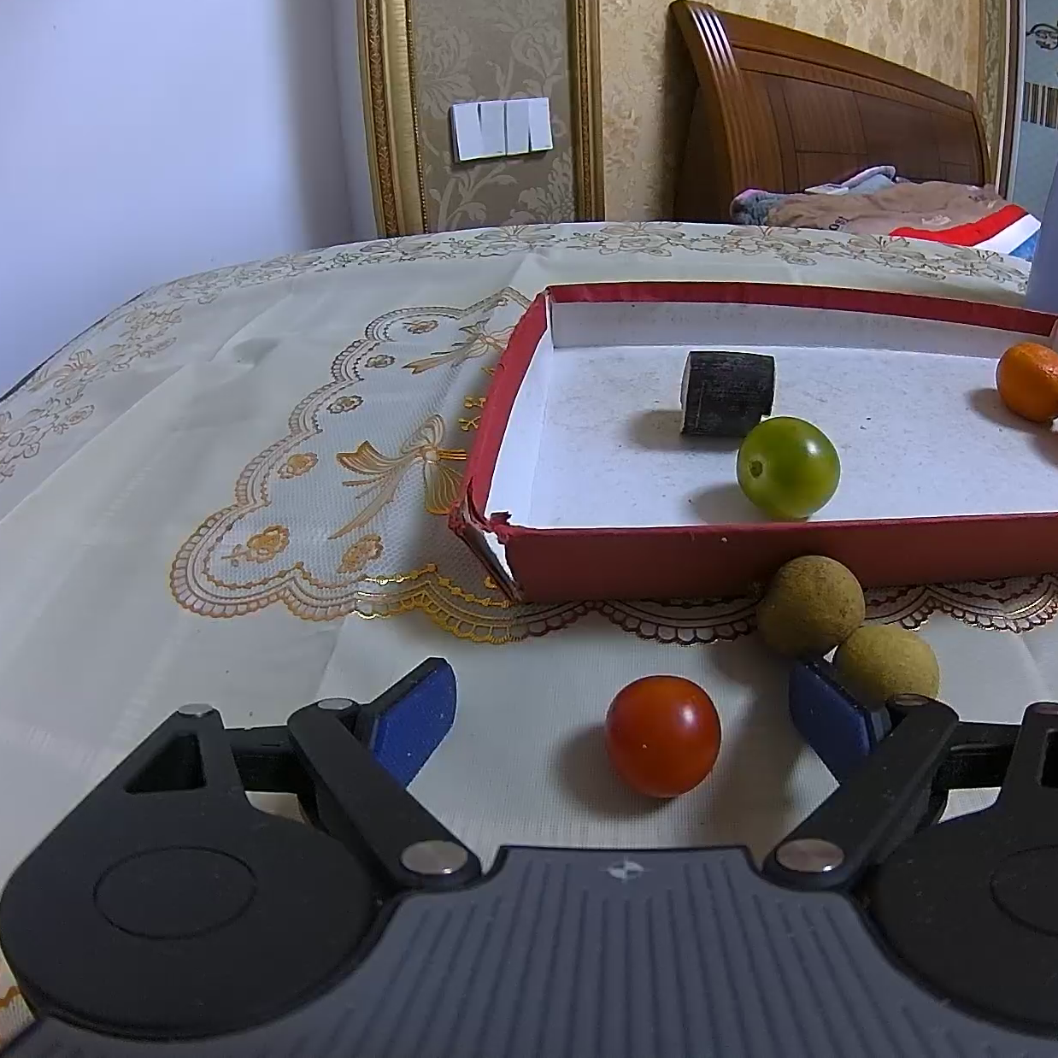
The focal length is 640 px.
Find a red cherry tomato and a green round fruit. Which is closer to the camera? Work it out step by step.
Red cherry tomato: pixel (661, 720), depth: about 13.1 cm
Green round fruit: pixel (789, 461), depth: about 19.7 cm
Compare the depths: 13.1 < 19.7
Closer to the camera: red cherry tomato
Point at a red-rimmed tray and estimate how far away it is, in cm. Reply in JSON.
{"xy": [584, 496], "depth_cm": 22.4}
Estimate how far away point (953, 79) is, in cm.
181.0
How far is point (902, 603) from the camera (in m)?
0.183
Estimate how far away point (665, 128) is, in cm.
107.9
